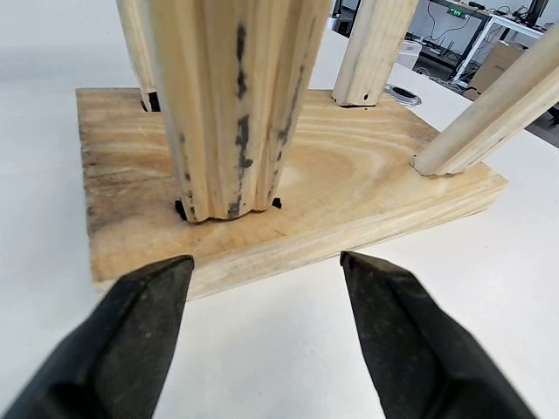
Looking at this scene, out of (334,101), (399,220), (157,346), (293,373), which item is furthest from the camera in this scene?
(334,101)

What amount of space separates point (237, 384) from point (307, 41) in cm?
12.7

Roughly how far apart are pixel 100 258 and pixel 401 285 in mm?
106

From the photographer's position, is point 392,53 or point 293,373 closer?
point 293,373

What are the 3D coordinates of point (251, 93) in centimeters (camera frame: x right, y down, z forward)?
(-0.8, -4.5, 8.7)

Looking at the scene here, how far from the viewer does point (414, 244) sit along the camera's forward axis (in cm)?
18.5

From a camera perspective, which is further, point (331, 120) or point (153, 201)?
point (331, 120)

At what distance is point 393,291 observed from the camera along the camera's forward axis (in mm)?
67

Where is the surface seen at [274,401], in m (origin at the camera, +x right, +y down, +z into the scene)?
(0.000, 0.069, 0.107)

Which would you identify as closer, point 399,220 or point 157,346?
point 157,346

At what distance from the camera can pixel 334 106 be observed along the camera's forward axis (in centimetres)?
24.7

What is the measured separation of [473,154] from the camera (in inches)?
7.14

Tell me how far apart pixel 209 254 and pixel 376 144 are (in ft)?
0.544

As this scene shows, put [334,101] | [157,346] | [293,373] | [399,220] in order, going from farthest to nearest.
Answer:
[334,101], [399,220], [293,373], [157,346]

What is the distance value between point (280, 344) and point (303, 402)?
2.4cm

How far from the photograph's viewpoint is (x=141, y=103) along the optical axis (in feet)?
0.612

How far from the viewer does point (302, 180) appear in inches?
6.18

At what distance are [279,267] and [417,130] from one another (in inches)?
7.66

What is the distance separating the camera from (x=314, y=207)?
146 mm

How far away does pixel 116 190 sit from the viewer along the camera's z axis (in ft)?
0.416

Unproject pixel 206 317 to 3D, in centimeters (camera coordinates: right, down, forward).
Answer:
(-3.3, 4.1, 12.6)

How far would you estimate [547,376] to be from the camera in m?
0.135

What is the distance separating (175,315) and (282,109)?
0.079 metres
